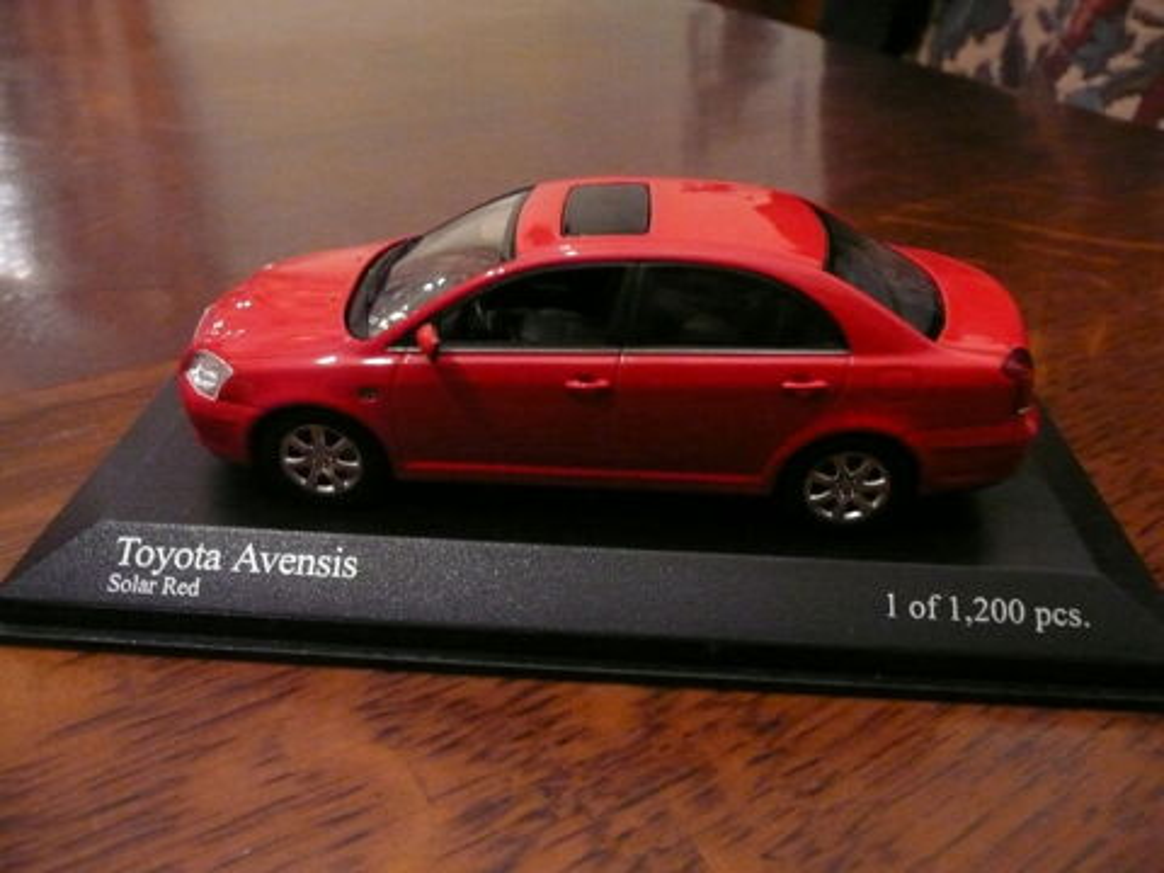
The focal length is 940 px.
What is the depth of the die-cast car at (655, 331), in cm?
12.3
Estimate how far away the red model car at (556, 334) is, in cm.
12.3
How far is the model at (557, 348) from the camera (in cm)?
12.3
